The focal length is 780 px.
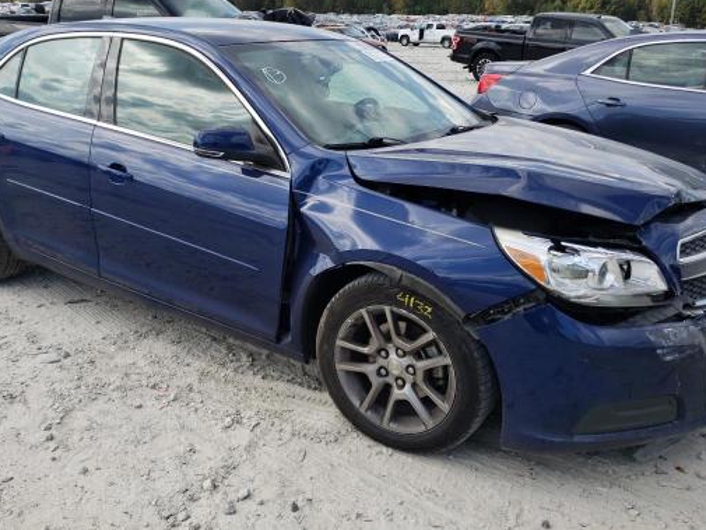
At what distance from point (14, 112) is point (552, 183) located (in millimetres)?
2944

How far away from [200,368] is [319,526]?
4.31 ft

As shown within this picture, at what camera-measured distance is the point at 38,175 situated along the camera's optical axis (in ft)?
13.2

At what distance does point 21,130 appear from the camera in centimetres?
409

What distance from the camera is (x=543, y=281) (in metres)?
2.70

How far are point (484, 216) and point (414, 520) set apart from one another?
1.13 m

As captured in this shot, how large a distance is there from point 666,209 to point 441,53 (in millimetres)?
36050

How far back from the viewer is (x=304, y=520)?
9.03 feet

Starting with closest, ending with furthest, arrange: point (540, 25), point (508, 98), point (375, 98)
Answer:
point (375, 98) < point (508, 98) < point (540, 25)

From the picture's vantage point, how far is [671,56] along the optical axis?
6.66 metres

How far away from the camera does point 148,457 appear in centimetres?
307

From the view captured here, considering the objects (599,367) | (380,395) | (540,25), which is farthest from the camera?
(540,25)

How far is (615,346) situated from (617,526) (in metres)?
0.66

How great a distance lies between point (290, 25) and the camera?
4.34 metres

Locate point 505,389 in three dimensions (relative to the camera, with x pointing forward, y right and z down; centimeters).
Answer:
(280, 54, 44)

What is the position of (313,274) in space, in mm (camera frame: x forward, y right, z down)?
(3125, -158, 39)

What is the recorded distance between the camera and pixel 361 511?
281 centimetres

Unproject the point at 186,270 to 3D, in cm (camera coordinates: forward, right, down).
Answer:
(354, -76, 3)

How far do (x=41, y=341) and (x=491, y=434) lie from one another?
92.9 inches

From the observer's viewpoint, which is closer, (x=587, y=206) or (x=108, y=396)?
(x=587, y=206)

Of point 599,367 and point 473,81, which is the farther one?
point 473,81

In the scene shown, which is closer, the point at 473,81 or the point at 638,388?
the point at 638,388

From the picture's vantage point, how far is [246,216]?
10.7 feet
